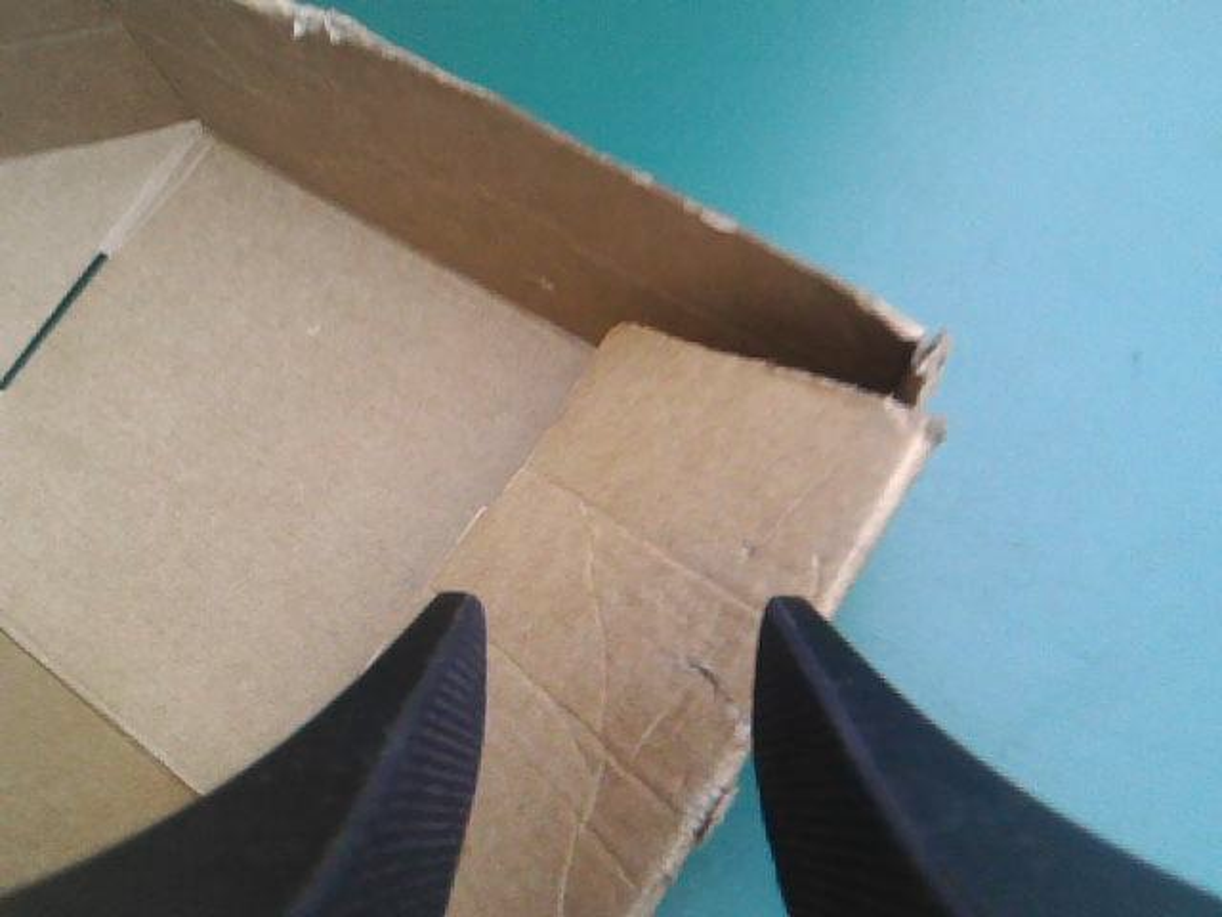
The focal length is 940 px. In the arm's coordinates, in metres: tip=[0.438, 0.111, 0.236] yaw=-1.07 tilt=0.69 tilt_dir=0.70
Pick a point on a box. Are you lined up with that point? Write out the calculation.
Box: pixel (358, 344)
Where the gripper would land if lowered vertically: (668, 682)
Gap right in the image ≈ -0.113 m
Gap up in the image ≈ 0.112 m
Image right, in the arm's axes = (cos(yaw), sin(yaw)) = (cos(-1.07), sin(-1.07)) = (0.480, -0.877)
Image up, in the arm's axes = (-sin(yaw), cos(yaw)) = (0.877, 0.480)
Move = gap right × image right + gap up × image up = -0.113 × (0.480, -0.877) + 0.112 × (0.877, 0.480) = (0.044, 0.153) m
New position = tip + move = (0.438, 0.111) + (0.044, 0.153) = (0.482, 0.264) m
Length of the move = √(0.044² + 0.153²) = 0.159 m
Lined up (within 0.02 m)? 0.159 ≥ 0.02, so no
